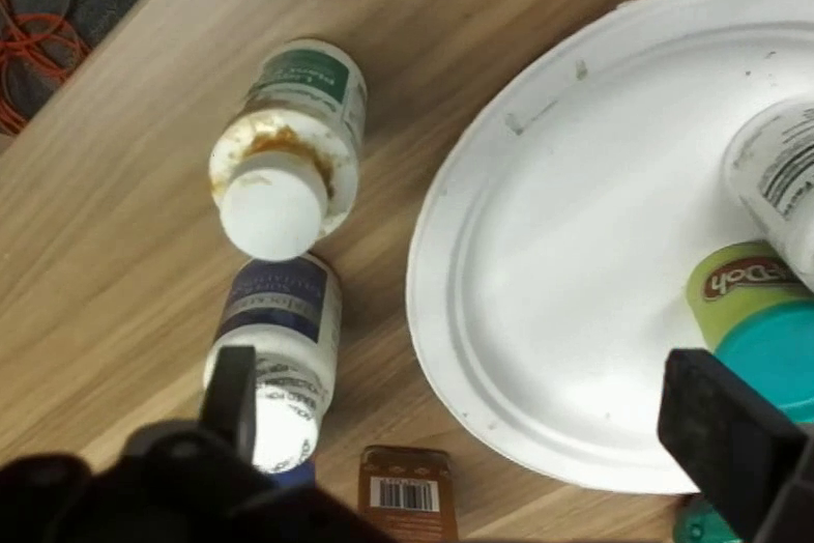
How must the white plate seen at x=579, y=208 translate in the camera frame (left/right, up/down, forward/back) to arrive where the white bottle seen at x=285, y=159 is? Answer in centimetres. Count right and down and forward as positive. [-10.5, -0.6, -9.0]
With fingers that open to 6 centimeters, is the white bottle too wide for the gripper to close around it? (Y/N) N
